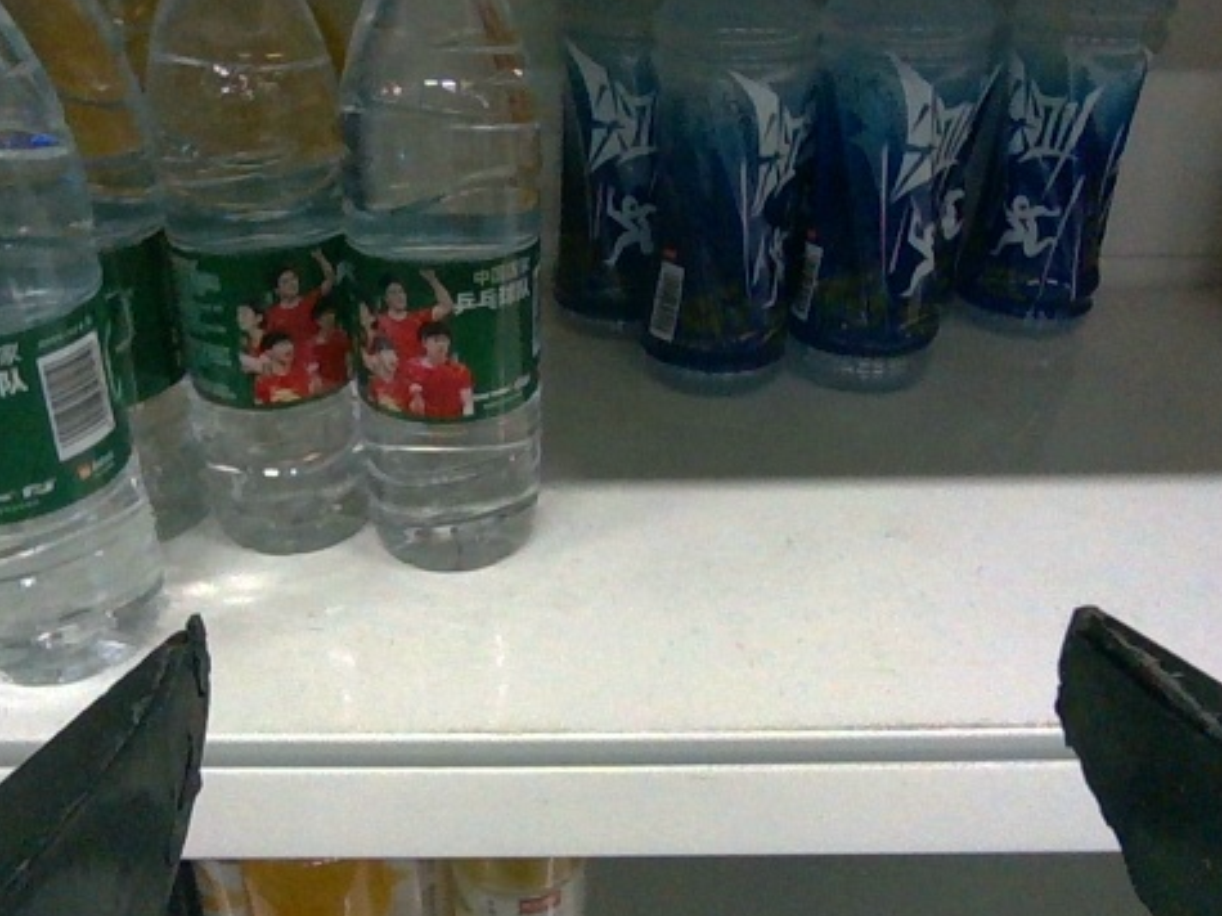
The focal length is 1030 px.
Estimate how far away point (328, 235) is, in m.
0.32
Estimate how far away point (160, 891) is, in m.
0.09
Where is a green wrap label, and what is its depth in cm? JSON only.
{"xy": [448, 348], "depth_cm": 31.5}
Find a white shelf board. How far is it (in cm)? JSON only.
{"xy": [775, 626], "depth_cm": 33.9}
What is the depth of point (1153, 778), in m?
0.09
